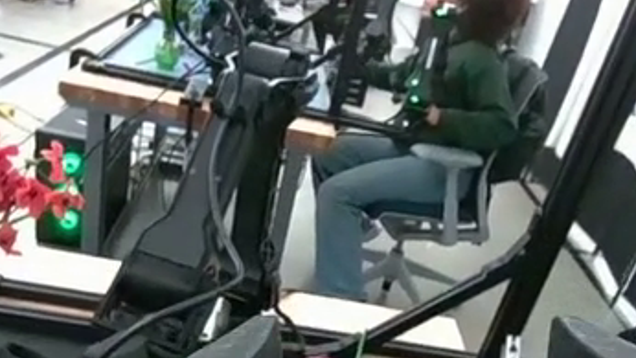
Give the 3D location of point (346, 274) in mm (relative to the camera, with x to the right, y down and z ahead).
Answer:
(106, 350, 2157)

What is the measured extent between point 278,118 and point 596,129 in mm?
363

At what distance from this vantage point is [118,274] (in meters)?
0.49

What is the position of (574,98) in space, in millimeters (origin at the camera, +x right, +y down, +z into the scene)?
(1643, -518, 3760)

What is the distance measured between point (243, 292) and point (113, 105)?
113.7 centimetres

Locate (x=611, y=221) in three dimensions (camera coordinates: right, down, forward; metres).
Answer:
(1.669, 0.236, 3.255)

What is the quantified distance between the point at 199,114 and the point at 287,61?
111.8cm

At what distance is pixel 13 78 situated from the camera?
3932 mm

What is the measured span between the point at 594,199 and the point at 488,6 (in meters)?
1.95

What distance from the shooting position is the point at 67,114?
7.829 feet

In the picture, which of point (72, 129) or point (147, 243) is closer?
point (147, 243)

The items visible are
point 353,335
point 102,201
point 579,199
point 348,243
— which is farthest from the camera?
point 348,243

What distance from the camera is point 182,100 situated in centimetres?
170.8

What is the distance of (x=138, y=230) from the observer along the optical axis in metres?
2.19

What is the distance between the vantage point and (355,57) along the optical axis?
6.032 feet

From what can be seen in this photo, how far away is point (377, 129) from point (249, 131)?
141.2 centimetres

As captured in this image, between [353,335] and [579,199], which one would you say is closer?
[579,199]

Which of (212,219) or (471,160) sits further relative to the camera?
(471,160)

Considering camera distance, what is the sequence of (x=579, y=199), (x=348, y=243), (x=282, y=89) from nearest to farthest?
(x=282, y=89) → (x=579, y=199) → (x=348, y=243)

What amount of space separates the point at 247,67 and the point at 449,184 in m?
1.56

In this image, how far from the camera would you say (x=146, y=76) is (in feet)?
6.02

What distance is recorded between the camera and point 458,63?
2028 millimetres

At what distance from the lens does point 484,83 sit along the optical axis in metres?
2.02
